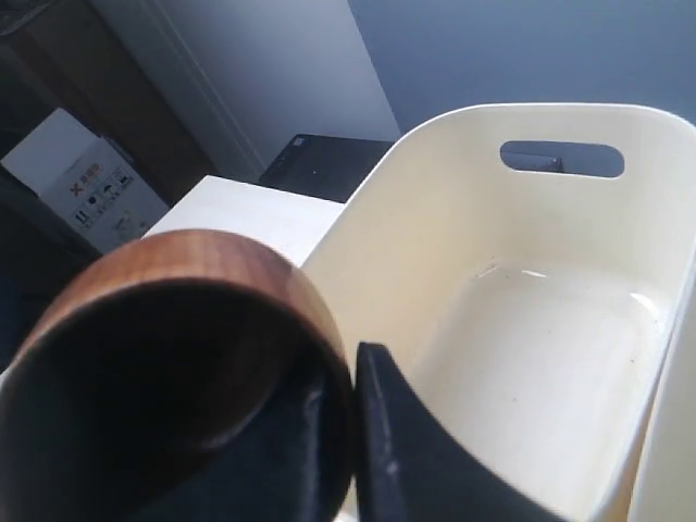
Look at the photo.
the point at (103,50) depth (from camera)	60.4 inches
the point at (661,172) distance from viewpoint	11.5 inches
distance between the point at (97,131) and the point at (222,332)	62.7 inches
